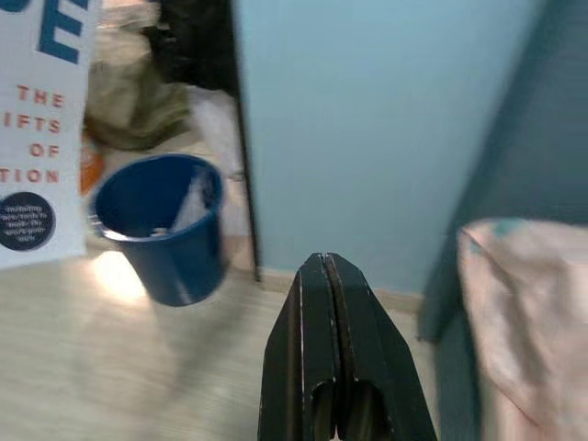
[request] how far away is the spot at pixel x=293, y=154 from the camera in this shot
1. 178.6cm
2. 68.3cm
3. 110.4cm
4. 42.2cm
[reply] 2
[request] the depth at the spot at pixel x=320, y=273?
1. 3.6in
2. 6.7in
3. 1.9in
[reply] 1
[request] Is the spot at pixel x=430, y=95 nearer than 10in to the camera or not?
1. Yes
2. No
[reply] 2
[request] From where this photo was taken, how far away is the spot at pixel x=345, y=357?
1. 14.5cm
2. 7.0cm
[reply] 2
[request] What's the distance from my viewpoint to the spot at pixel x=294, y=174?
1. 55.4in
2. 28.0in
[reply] 2
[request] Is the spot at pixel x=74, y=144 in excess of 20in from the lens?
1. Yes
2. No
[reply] 2
